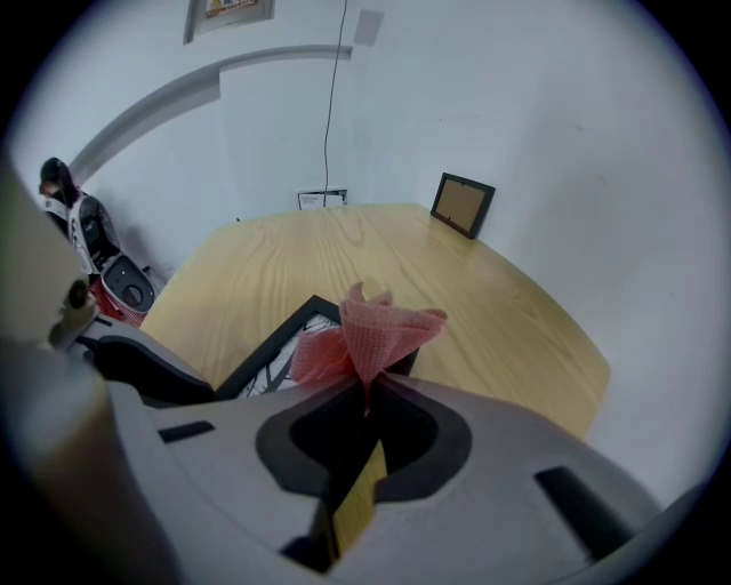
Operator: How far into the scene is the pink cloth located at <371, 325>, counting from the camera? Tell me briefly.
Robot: Looks like 9.3 cm.
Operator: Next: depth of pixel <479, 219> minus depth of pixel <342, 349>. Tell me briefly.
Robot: Depth difference is 18.5 cm.
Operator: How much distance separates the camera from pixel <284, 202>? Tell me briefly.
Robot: Approximately 89.9 cm.
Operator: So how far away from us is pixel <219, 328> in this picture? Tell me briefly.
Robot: I'd say 15.0 cm.
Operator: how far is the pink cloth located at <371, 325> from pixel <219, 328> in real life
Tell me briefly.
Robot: 17.2 cm
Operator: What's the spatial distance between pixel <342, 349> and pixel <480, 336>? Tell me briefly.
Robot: Around 13.8 cm, point to point.
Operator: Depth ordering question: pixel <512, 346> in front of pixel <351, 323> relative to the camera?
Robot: nope
